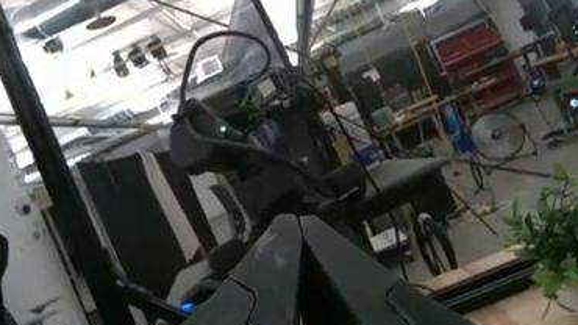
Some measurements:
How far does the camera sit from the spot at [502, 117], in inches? Close to 171 in.
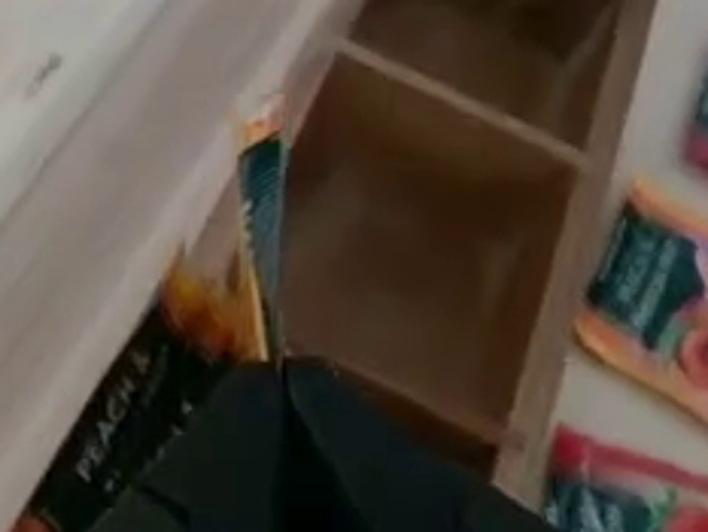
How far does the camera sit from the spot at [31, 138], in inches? Close to 10 in.
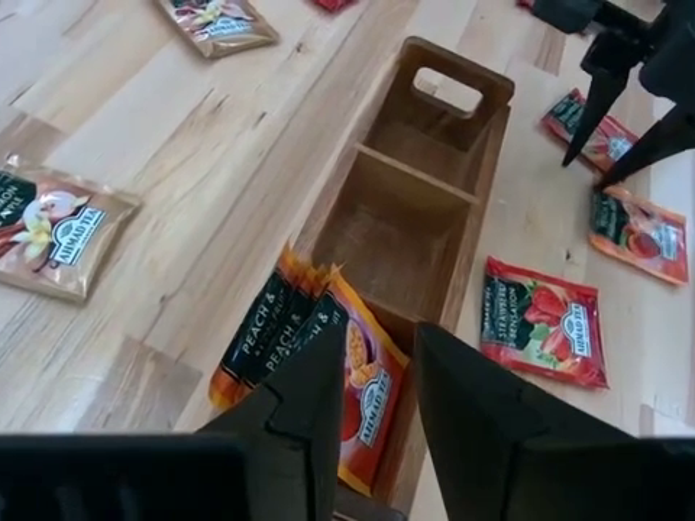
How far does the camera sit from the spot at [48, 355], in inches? Close to 8 in.
